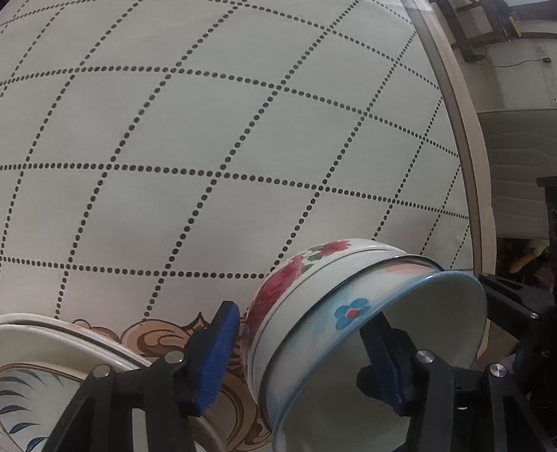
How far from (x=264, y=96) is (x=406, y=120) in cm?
11.3

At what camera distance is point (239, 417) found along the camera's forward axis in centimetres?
17.1

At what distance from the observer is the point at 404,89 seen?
170 mm

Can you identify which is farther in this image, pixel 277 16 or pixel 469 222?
pixel 469 222

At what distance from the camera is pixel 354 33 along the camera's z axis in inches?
5.87

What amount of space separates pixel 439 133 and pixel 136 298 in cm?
26.3

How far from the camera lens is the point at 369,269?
100 mm

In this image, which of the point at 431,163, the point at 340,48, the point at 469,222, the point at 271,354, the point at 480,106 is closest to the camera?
the point at 271,354

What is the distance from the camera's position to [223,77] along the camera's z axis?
130 millimetres

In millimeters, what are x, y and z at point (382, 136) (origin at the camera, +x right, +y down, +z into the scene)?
(73, -65, 170)

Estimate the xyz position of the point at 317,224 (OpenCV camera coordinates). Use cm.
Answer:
(2.4, -0.1, 16.4)

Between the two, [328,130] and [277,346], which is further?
[328,130]

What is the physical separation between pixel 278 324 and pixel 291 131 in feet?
0.35

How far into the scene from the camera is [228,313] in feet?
0.35

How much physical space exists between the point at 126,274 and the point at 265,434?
18.4 cm

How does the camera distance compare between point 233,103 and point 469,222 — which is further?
point 469,222

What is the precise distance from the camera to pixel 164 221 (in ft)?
0.44

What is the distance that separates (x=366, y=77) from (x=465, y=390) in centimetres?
19.0

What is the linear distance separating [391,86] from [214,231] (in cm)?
16.4

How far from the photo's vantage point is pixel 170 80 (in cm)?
12.1

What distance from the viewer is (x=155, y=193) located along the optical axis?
0.13m

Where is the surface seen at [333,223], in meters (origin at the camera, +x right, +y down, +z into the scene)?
(0.036, -0.002, 0.168)

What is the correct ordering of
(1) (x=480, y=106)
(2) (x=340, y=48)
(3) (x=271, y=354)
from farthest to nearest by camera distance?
(1) (x=480, y=106) > (2) (x=340, y=48) > (3) (x=271, y=354)
